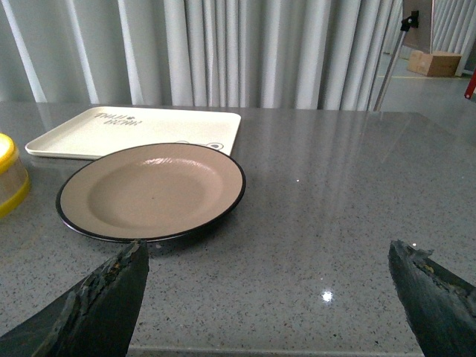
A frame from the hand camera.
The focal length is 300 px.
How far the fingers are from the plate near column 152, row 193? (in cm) 32.6 cm in a straight line.
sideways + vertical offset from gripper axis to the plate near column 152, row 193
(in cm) Move 12.5 cm to the left and 14.4 cm down.
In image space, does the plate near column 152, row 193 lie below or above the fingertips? The plate near column 152, row 193 appears above the fingertips in the image.
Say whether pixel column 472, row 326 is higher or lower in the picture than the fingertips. In the picture, pixel column 472, row 326 appears lower than the fingertips.
